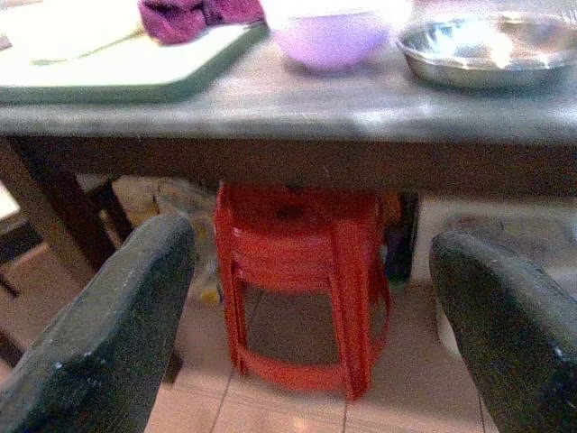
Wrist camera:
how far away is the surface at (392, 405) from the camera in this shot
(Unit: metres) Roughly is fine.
0.80 m
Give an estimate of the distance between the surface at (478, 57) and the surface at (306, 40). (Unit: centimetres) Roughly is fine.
16 cm
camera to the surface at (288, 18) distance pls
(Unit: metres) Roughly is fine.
0.34 m
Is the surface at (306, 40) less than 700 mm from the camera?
yes
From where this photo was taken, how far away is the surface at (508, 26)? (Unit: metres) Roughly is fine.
0.35 m
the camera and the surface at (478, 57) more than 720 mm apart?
no
